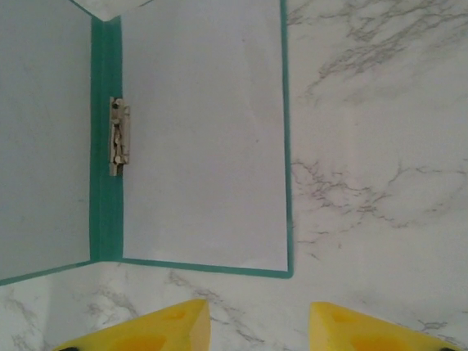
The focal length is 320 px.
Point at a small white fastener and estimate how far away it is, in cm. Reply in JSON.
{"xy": [119, 137], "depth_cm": 38.3}
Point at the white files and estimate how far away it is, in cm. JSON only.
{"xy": [204, 132], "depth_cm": 32.7}
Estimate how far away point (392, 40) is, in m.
0.244
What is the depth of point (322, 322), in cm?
7.5
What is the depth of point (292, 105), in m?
0.282
